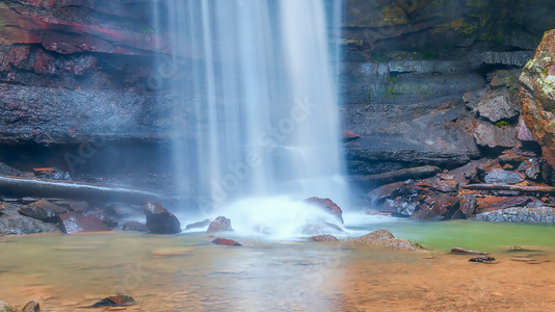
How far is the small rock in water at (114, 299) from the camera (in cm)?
410.2
